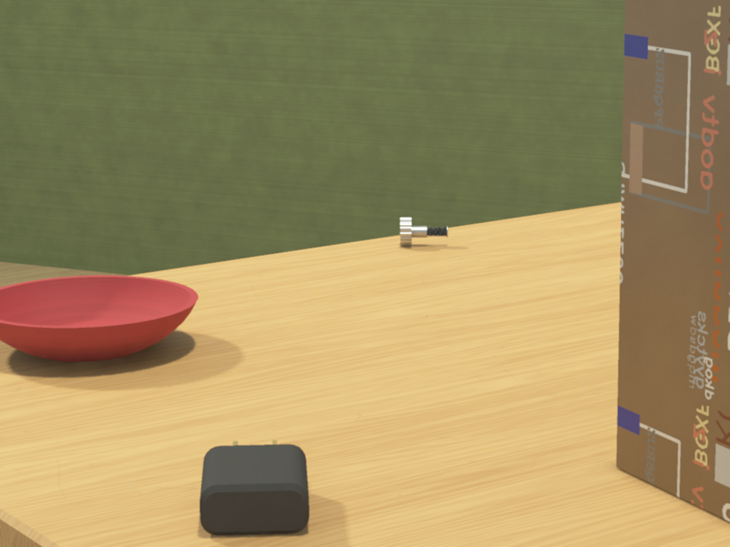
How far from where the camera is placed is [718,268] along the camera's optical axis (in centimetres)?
58.3

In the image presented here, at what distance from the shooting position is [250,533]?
58.6cm

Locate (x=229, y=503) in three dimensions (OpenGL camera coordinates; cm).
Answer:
(-4.0, -6.8, -58.2)

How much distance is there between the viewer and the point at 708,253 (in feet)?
1.924

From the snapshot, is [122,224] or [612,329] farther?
[122,224]

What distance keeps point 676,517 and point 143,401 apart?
217mm

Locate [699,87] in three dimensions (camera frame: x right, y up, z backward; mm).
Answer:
(98, 55, -581)

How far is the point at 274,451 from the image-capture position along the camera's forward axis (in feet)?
2.010

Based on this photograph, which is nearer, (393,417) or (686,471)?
(686,471)

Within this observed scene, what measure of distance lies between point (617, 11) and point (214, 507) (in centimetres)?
382.1

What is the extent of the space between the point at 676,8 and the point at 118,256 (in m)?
4.472

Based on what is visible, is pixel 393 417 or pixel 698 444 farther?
pixel 393 417

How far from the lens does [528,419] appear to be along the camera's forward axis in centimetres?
69.8

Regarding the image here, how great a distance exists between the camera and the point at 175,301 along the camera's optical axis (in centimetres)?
81.4

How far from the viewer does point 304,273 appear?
36.60 inches

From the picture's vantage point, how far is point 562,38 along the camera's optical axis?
14.339 ft

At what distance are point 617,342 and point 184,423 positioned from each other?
19.7 cm

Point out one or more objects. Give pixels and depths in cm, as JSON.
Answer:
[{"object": "bolt", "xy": [417, 231], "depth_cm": 98.5}, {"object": "bowl", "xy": [91, 310], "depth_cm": 82.9}]
